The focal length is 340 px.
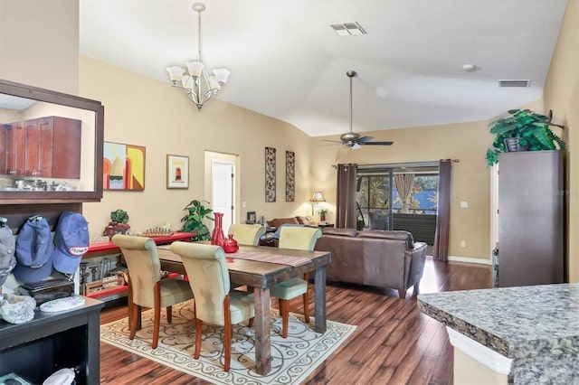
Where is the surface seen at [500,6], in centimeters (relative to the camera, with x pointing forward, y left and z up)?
(318, -195, 172)

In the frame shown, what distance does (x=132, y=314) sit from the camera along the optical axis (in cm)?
332

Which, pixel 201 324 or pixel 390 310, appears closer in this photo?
pixel 201 324

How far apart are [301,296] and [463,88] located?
4112mm

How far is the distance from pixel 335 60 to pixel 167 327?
4226 mm

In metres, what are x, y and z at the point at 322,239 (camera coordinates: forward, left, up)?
(5.01, -0.48, -0.69)

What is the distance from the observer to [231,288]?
320cm

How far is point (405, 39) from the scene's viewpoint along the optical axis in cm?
405

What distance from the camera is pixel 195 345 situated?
2.84 meters

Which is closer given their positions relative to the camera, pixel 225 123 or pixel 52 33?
pixel 52 33

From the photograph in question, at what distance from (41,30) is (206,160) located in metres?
5.06

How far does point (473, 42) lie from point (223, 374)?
421 centimetres

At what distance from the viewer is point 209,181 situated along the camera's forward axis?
6.91 metres

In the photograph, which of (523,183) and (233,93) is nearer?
(523,183)

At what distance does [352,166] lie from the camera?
8484 mm

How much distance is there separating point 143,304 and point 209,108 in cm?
381

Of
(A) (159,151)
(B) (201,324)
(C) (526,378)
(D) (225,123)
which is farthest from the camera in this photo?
(D) (225,123)

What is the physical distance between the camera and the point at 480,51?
4102mm

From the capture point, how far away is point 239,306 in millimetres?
2783

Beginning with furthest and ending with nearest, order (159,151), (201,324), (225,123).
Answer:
(225,123)
(159,151)
(201,324)

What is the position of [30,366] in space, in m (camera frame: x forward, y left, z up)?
(1.72, 1.30, -0.87)

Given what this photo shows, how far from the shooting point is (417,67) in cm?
483

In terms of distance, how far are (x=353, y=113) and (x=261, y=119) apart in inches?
76.4
